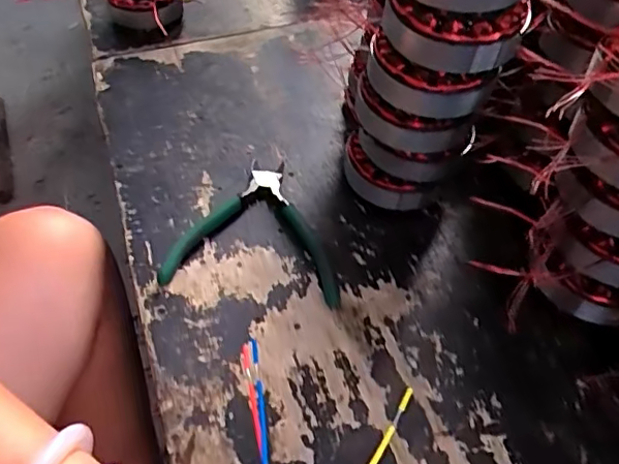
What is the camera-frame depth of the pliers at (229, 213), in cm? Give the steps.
Edges: (156, 276), (335, 276)
Actual span parallel to the image plane ≈ 14.5 cm
Span in pixels = 335 − 156 = 179 px
Focal length ≈ 580 px
Distance from the camera = focal length × actual span ÷ span in pixels = 580 × 14.5 ÷ 179 = 47.0 cm
